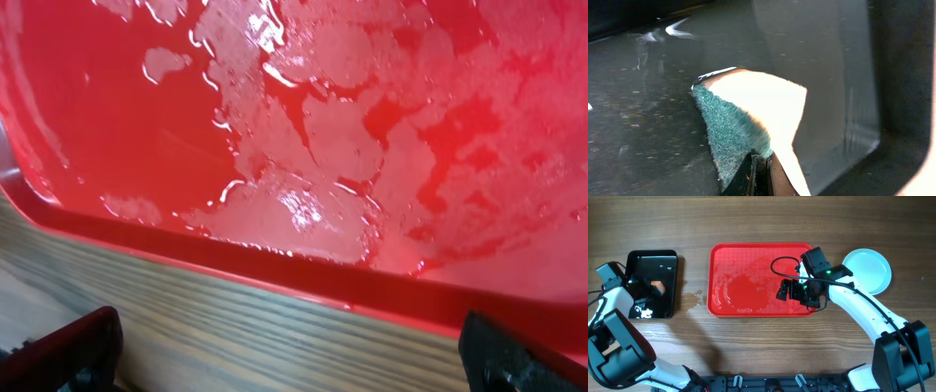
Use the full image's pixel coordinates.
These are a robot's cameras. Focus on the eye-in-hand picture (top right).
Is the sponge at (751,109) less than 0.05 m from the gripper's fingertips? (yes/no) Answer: Yes.
